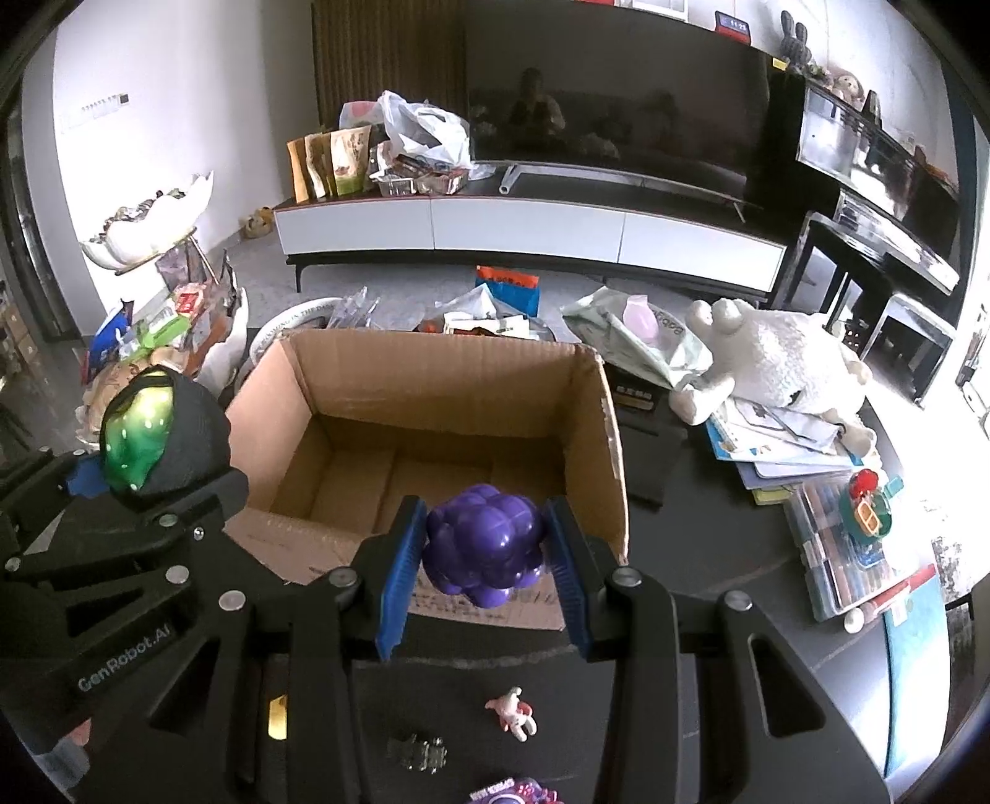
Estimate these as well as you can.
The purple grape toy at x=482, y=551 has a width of 33 millimeters.
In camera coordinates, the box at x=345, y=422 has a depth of 297 millimeters.
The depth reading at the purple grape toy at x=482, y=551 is 96 millimeters.
